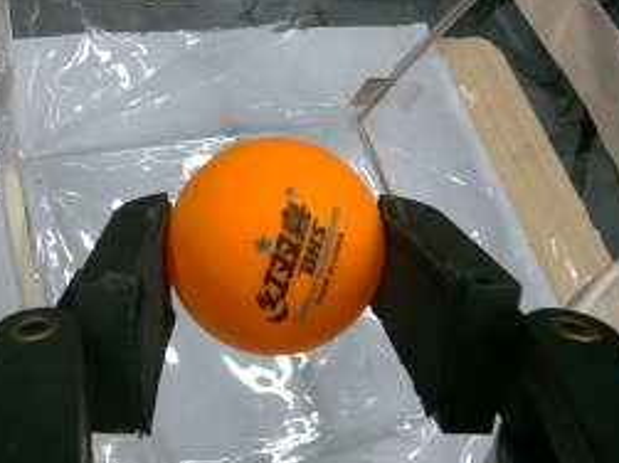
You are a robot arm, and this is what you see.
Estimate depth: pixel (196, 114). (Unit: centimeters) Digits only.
34.0
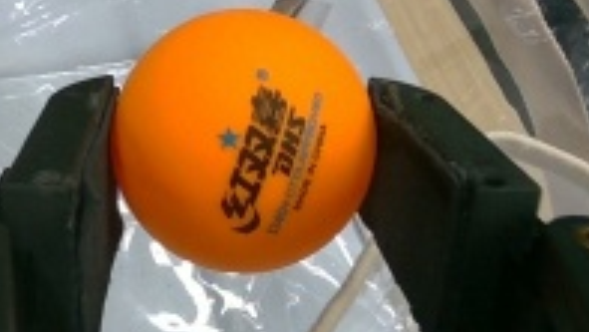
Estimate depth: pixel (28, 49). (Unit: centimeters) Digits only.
35.3
